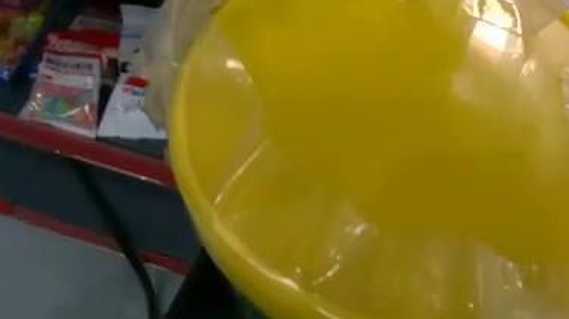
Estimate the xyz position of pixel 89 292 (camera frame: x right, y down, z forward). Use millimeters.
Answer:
(-449, 311, 1191)

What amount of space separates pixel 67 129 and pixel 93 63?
0.362ft

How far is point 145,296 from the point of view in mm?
1176

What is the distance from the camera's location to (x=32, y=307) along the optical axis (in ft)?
3.904

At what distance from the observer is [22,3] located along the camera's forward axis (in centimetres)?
89.1

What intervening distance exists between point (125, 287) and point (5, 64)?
0.575 metres

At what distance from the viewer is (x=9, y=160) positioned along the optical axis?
4.129 ft

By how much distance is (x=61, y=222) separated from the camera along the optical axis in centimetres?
118.4

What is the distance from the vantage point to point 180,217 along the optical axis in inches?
45.49

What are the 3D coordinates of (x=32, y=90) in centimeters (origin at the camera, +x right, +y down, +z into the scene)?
(-39.3, -10.7, 83.0)

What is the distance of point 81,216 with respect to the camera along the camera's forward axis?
3.880 feet

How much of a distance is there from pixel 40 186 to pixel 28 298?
26.1 centimetres

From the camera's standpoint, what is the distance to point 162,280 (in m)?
1.182

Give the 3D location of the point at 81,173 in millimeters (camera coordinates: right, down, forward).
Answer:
(-470, 37, 1217)

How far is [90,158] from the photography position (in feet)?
2.647
